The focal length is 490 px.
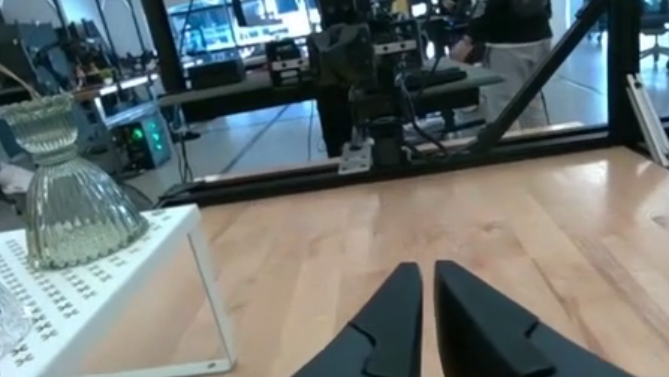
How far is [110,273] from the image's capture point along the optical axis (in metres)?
0.268

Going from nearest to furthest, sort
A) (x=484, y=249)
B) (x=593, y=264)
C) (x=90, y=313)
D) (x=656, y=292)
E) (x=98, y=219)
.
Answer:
(x=90, y=313) < (x=98, y=219) < (x=656, y=292) < (x=593, y=264) < (x=484, y=249)

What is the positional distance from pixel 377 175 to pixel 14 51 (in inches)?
165.05

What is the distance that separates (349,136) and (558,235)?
641 mm

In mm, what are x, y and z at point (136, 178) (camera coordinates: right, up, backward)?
(-1746, 85, -4466)

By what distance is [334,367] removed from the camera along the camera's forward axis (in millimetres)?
61

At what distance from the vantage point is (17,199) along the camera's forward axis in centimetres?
410.0

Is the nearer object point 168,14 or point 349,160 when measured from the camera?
point 349,160

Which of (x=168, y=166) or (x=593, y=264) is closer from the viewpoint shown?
(x=593, y=264)

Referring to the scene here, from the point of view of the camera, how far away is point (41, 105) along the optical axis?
28.7 cm

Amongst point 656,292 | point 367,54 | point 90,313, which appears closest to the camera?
point 90,313

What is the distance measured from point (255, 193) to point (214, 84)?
1.447 feet

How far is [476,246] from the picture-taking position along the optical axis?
501mm

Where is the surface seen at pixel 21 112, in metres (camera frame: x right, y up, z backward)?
(-0.173, 0.042, -0.283)

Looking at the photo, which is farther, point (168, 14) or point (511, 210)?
point (168, 14)

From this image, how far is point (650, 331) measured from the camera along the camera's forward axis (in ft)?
1.081

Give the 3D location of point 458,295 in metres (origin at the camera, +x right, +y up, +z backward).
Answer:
(0.022, -0.019, -0.084)

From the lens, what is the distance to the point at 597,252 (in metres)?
0.444

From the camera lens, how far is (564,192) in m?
0.585

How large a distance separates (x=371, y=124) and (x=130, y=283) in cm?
53.8

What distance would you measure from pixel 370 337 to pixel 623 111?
772 millimetres

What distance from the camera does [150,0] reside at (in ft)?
3.587

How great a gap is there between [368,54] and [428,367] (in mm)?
344
